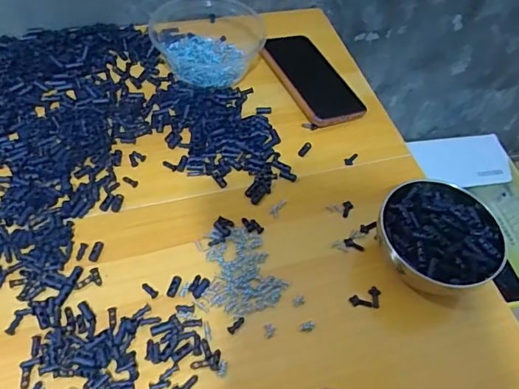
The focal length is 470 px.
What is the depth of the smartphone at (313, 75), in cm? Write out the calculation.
Edges: (273, 38), (344, 122)
Actual span parallel to the image plane ≈ 13.6 cm
Span in pixels = √((344 - 273)² + (122 - 38)²) = 110 px
Distance from the camera = focal length × actual span / span in pixels = 470 × 13.6 / 110 = 58.1 cm
